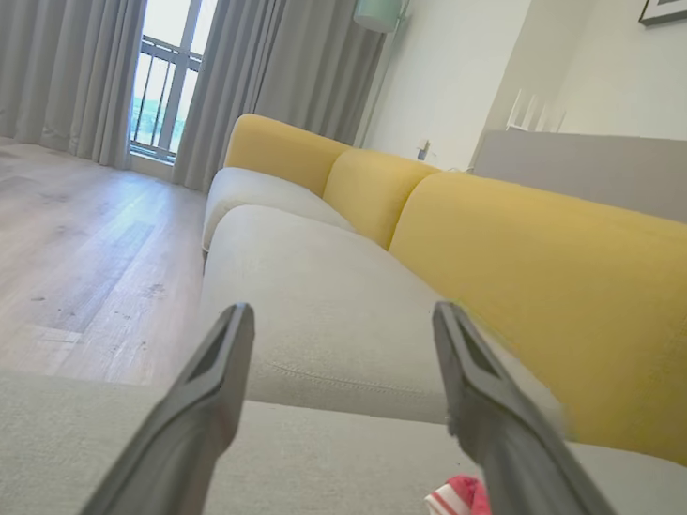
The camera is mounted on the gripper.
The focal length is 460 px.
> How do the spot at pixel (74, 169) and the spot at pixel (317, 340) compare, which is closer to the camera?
The spot at pixel (317, 340)
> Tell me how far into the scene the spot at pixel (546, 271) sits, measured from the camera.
0.94 m
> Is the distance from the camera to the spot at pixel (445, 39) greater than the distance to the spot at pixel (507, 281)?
Yes
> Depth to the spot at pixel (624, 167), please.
1.23 m
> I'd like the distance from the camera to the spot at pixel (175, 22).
3.40 m
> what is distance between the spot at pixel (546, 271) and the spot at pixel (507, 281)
0.11 m
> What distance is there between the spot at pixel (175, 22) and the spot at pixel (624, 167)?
3.28 m
